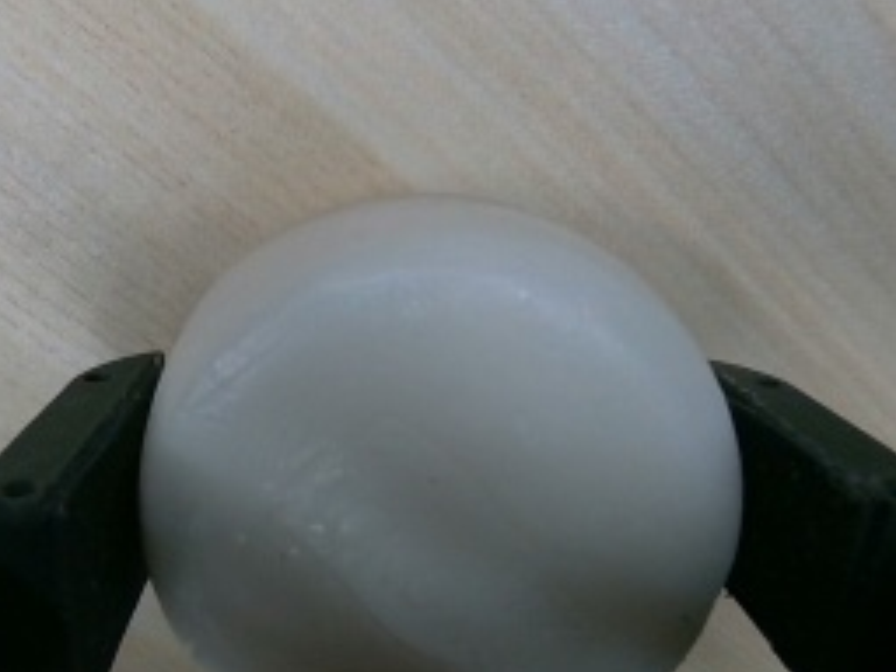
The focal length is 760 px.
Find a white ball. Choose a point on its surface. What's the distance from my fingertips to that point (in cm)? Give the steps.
Where the fingertips would meet: at (415, 400), depth ≈ 11.2 cm
White ball: at (442, 463), depth ≈ 7.2 cm
Forward = object depth - fingertip depth = 7.2 - 11.2 = -4.0 cm
Right of the fingertips ≈ -0.1 cm
Down from the fingertips ≈ 0.4 cm
Total distance = √(forward² + right² + down²) = √((-4.0)² + (-0.1)² + 0.4²) = 4.0 cm
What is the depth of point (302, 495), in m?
0.073
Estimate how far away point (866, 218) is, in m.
0.105
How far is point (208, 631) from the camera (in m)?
0.080
